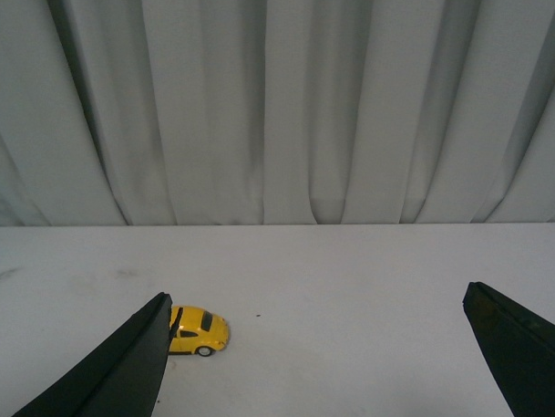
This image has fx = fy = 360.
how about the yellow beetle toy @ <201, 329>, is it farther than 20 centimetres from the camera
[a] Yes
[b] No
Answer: [a]
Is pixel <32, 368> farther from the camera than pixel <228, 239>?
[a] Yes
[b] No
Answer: [b]
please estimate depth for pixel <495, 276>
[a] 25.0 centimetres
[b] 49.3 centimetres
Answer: [b]
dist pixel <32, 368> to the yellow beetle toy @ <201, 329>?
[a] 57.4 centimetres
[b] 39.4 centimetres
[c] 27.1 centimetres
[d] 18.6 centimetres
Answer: [d]
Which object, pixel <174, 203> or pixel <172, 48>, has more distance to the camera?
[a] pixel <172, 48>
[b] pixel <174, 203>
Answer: [b]
